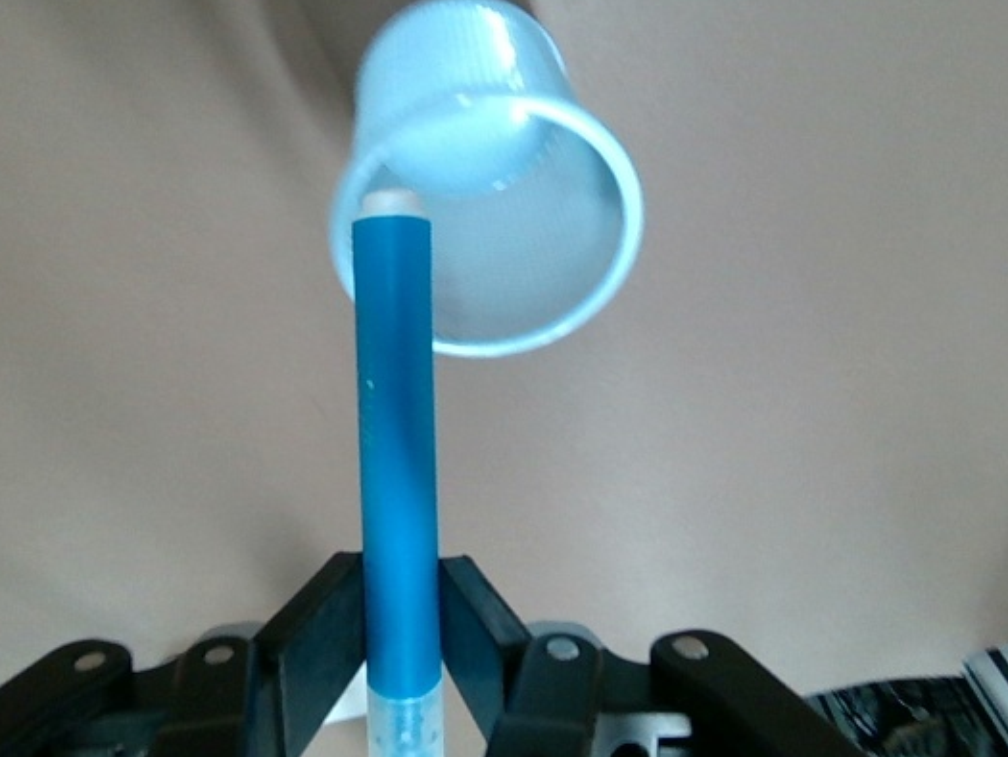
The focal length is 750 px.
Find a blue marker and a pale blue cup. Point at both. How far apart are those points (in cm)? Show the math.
Blue marker: at (390, 227), depth ≈ 14.1 cm
Pale blue cup: at (471, 150), depth ≈ 28.6 cm
Difference in the image plane ≈ 5.1 cm
Depth difference = 28.6 - 14.1 = 14.5 cm
Distance = √(difference in the image plane² + depth difference²) = √(5.1² + 14.5²) = 15.4 cm
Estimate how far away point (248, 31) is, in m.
0.259
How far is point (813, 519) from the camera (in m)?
0.485
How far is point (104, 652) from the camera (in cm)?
11.2
